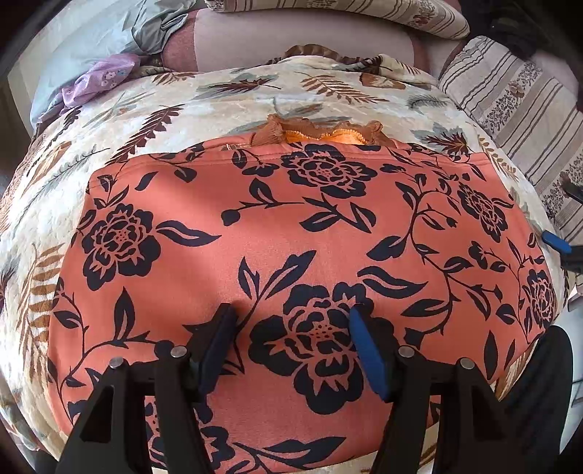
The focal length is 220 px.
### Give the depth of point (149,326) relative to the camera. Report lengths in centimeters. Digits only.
9.5

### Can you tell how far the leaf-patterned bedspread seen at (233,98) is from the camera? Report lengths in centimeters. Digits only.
26.9

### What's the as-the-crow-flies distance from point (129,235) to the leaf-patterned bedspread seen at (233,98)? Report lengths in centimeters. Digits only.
26.0

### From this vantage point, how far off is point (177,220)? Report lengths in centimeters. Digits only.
12.8

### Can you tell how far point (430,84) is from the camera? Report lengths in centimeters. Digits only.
42.7

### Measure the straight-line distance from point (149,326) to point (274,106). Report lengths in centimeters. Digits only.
29.8

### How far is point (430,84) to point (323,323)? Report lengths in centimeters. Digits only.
73.9

